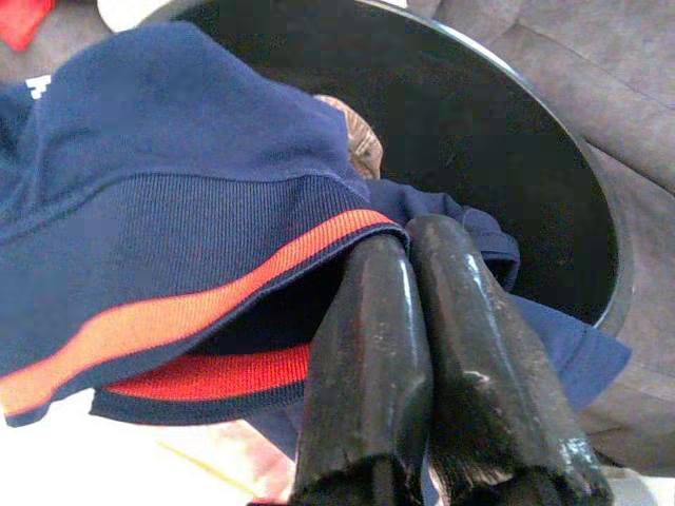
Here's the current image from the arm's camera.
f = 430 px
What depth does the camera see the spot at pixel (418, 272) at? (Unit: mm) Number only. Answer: 78
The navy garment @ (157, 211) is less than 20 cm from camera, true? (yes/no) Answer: yes
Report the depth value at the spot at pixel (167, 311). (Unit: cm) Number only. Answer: 9.5
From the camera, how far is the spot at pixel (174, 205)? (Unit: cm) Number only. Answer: 10.4
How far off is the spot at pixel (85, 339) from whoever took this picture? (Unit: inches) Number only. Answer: 3.9
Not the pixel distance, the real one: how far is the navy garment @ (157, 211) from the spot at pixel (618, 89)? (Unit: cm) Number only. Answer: 98.5
